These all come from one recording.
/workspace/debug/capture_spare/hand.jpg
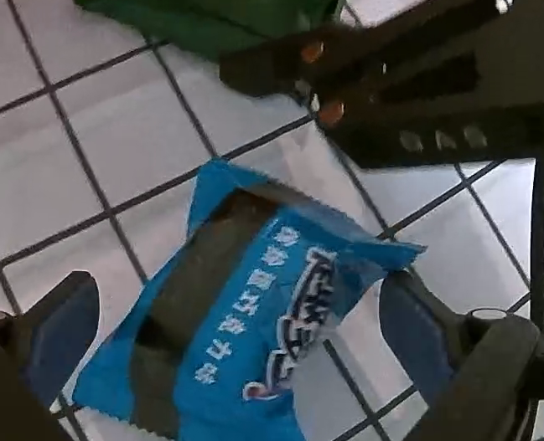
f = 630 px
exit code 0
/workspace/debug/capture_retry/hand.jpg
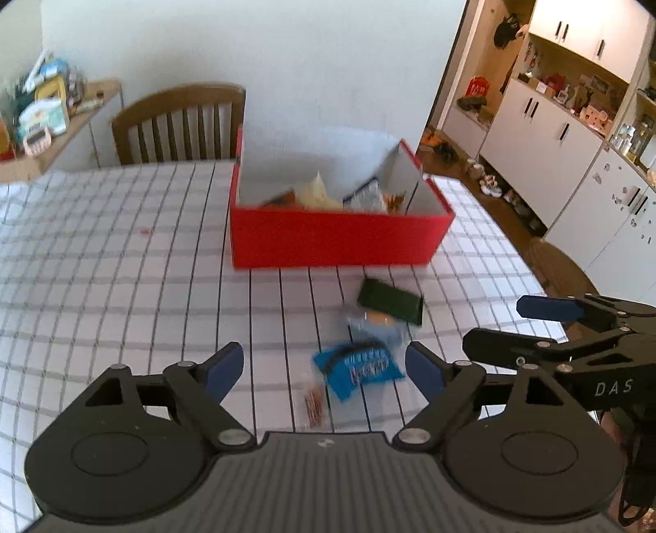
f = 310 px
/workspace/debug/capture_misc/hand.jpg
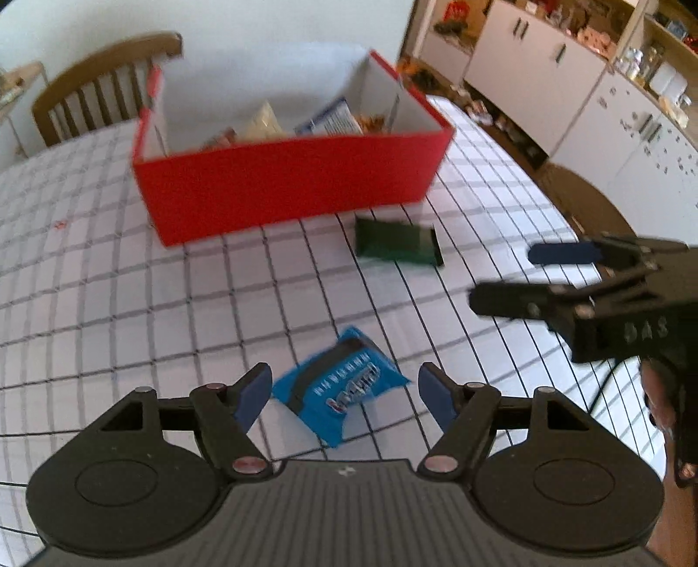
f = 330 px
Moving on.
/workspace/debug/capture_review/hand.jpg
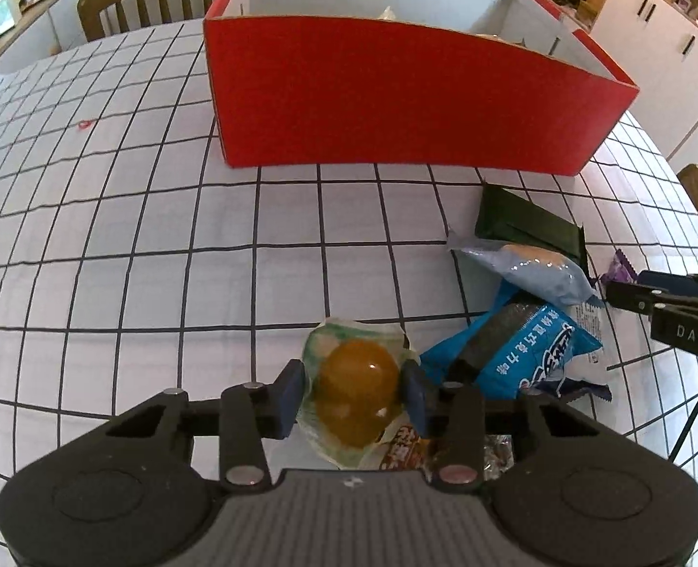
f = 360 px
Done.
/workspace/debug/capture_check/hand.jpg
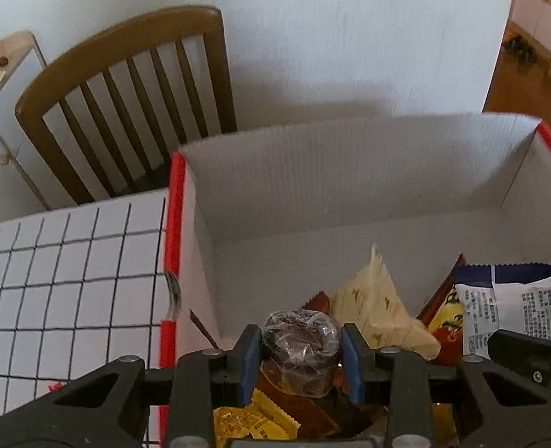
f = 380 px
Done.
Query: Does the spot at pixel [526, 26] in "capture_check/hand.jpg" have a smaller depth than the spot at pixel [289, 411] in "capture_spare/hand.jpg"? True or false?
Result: False.
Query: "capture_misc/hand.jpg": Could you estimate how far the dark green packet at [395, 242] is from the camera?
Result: Roughly 31.1 cm.
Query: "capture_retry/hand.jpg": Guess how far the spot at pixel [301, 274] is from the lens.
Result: Roughly 40.2 cm.
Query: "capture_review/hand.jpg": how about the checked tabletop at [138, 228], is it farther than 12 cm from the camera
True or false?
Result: True.
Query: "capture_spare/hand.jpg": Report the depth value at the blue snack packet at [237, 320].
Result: Roughly 14.5 cm.
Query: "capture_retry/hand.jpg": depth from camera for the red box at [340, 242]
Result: Roughly 37.2 cm.
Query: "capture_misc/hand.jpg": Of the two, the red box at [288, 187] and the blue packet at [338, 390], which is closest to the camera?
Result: The blue packet.
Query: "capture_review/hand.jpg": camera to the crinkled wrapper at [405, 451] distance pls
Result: Roughly 13.8 cm.
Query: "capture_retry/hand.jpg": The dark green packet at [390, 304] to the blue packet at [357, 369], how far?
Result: Roughly 12.0 cm.
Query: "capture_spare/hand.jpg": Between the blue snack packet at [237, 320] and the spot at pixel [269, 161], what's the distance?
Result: Roughly 7.3 cm.
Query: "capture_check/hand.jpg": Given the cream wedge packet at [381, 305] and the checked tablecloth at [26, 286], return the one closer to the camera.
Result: The cream wedge packet.
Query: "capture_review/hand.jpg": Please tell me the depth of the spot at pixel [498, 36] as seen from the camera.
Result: Roughly 32.0 cm.
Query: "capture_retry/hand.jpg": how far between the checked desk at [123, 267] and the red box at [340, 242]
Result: Roughly 29.7 cm.
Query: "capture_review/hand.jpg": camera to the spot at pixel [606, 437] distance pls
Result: Roughly 6.1 cm.
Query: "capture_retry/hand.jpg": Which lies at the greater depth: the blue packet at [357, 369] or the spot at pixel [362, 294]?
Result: The spot at pixel [362, 294].
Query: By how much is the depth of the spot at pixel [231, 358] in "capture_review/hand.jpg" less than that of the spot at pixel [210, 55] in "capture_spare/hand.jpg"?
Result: 3.4 cm.
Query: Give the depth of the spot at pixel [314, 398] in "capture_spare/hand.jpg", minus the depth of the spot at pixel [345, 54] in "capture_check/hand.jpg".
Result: -75.7 cm.
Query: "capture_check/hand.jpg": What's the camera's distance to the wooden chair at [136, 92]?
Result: Roughly 75.1 cm.
